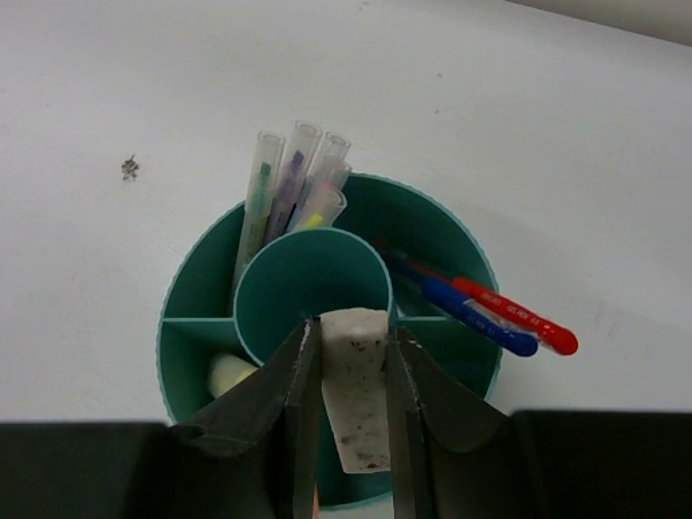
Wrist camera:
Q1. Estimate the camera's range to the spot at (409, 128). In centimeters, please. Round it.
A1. 38

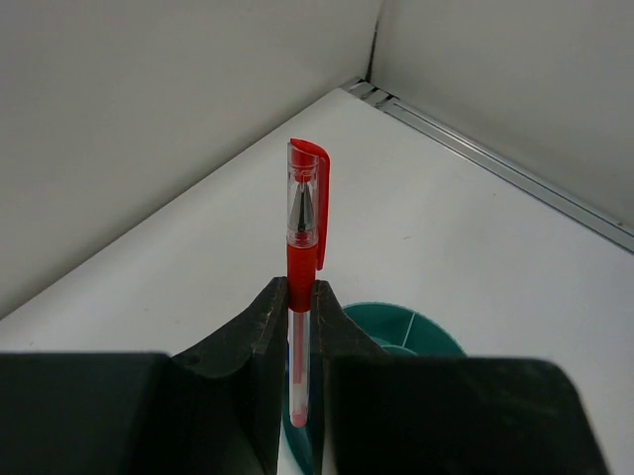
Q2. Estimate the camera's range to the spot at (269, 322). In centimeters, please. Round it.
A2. 10

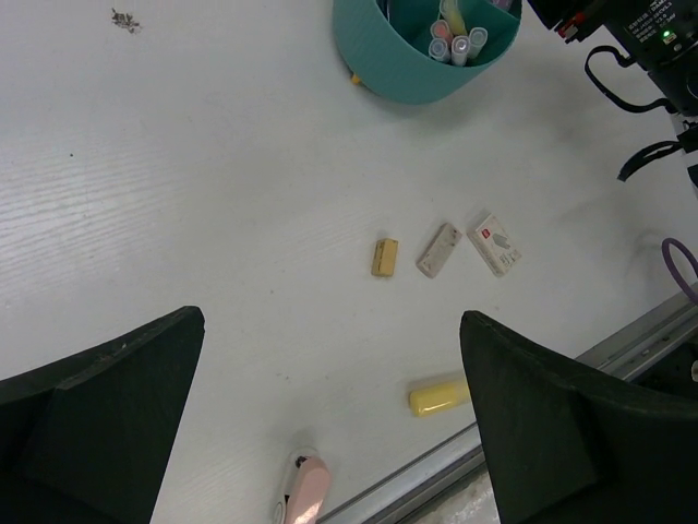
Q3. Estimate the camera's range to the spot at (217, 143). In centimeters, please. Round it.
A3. 35

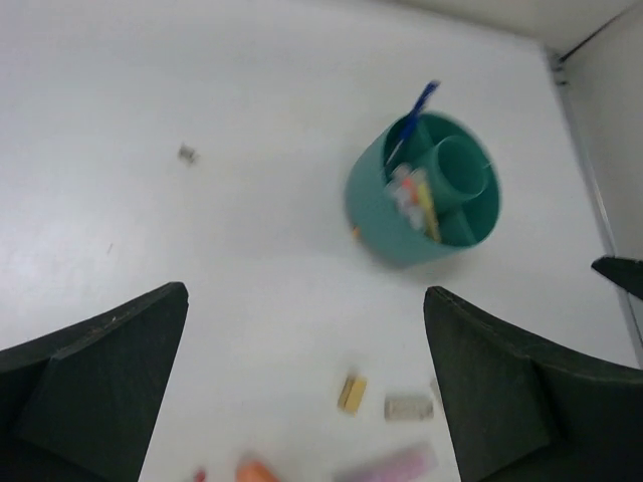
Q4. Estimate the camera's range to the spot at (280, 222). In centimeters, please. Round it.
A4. 41

